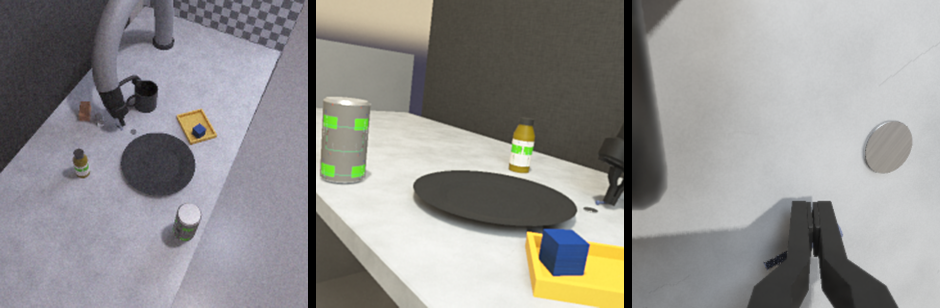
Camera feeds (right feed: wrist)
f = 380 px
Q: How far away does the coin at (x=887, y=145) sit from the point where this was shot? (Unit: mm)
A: I'd say 149 millimetres.
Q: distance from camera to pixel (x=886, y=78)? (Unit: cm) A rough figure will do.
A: Roughly 14 centimetres.
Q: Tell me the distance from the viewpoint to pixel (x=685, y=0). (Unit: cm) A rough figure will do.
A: About 11 centimetres from the camera.
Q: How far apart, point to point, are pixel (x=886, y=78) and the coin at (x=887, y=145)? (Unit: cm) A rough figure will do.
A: About 3 centimetres apart.
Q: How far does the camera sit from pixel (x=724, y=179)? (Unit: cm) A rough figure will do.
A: It's roughly 13 centimetres from the lens.
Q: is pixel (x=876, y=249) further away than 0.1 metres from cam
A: Yes
